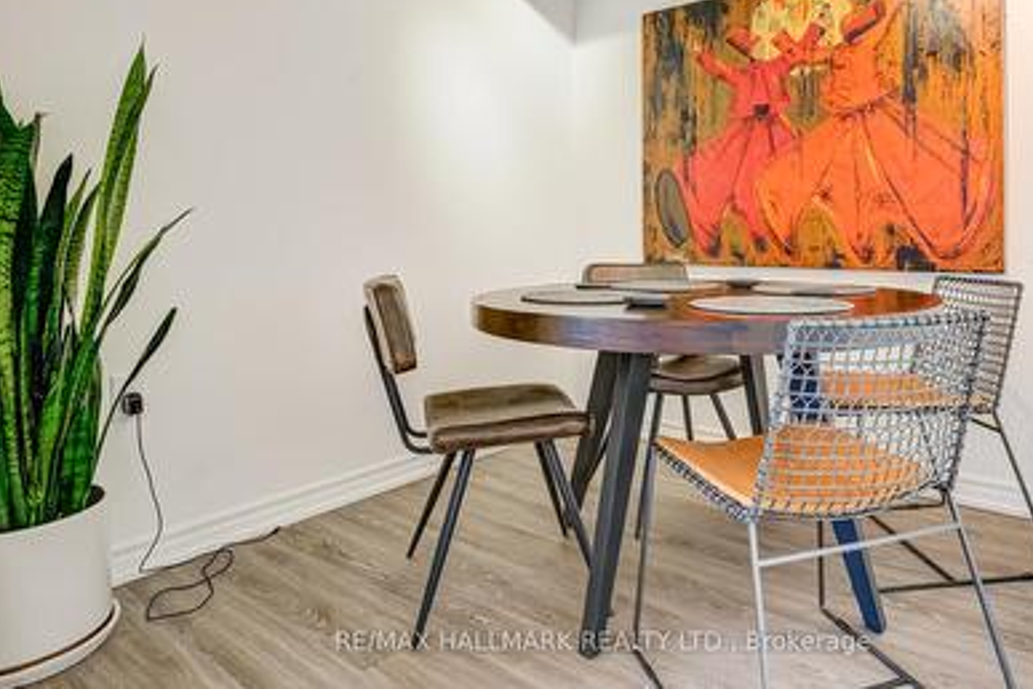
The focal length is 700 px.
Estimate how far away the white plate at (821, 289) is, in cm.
216.8
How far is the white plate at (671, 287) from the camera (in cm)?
230.1
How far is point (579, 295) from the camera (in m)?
1.996
